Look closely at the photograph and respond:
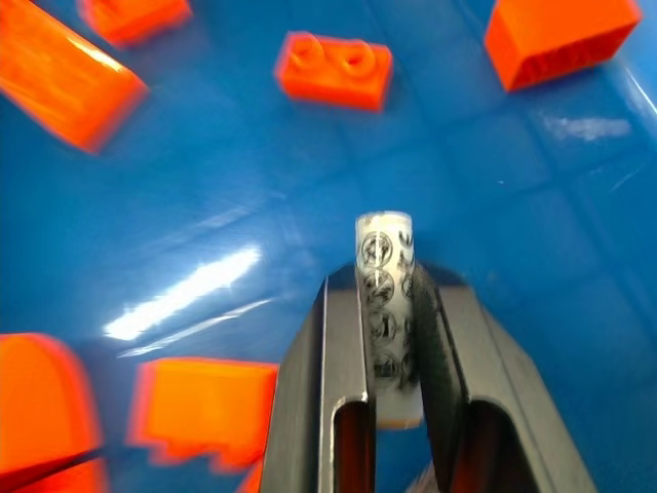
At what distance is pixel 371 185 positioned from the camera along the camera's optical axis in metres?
0.123

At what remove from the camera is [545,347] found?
106mm

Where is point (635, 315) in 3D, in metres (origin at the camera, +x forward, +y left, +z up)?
(0.106, -0.083, -0.018)

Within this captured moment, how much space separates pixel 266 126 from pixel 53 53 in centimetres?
7.6

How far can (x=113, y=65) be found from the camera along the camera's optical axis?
13.5cm

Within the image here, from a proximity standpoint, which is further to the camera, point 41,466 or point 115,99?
point 115,99

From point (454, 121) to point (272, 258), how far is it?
0.070 metres

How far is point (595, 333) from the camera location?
0.347ft

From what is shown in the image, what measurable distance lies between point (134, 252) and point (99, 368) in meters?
0.036

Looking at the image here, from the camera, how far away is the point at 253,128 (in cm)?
13.3

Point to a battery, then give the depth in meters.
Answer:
(386, 299), 0.091 meters

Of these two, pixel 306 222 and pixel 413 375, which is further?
pixel 306 222

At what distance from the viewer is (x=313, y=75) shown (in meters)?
0.127

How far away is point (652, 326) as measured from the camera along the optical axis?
0.343 ft

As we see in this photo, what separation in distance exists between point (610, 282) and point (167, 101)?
0.148 m

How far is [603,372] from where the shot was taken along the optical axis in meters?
0.103

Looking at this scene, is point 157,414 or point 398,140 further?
point 398,140

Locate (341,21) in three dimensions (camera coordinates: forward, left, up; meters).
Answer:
(0.139, -0.006, 0.078)
